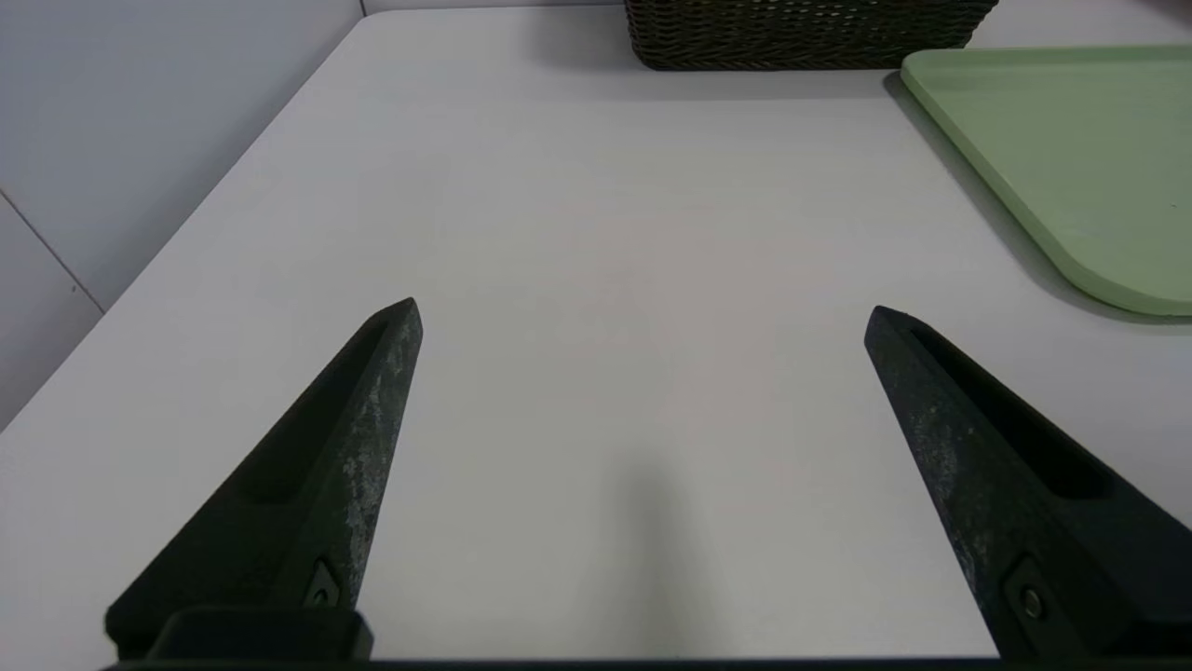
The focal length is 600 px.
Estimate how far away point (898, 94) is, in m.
0.40
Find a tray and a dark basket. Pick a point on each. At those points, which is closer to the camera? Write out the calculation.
Tray: pixel (1065, 119), depth ≈ 36.4 cm
Dark basket: pixel (693, 34), depth ≈ 40.8 cm
Depths: 36.4 < 40.8
Answer: tray
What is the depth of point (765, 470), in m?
0.20
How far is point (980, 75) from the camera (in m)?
0.41
